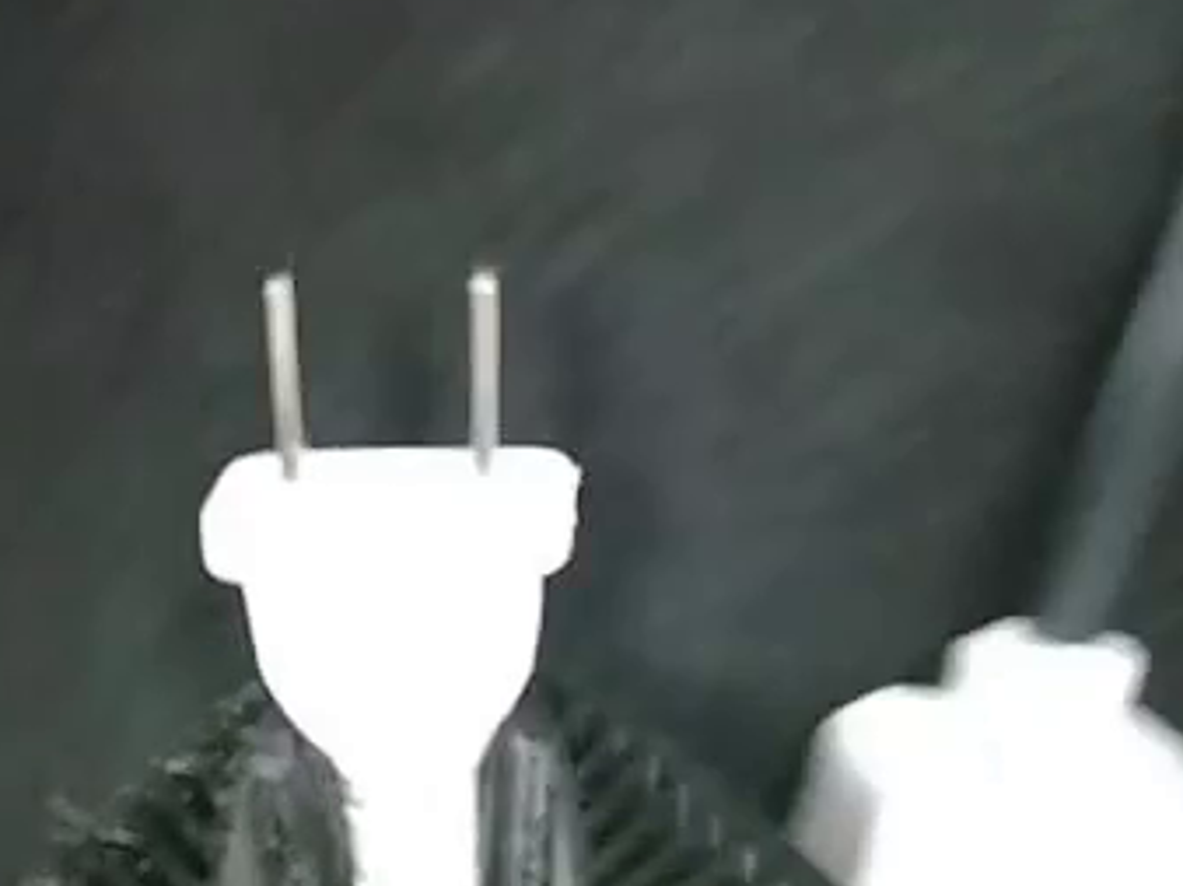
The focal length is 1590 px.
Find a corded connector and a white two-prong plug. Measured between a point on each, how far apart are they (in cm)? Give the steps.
Corded connector: at (1030, 831), depth ≈ 11.8 cm
White two-prong plug: at (390, 569), depth ≈ 10.9 cm
Gap across the image ≈ 5.1 cm
Depth gap = 11.8 - 10.9 = 0.9 cm
Total distance = sqrt(gap across the image^2 + depth gap^2) = sqrt(5.1^2 + 0.9^2) = 5.2 cm
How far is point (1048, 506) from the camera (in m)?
0.13
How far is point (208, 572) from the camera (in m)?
0.12
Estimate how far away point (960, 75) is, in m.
0.12
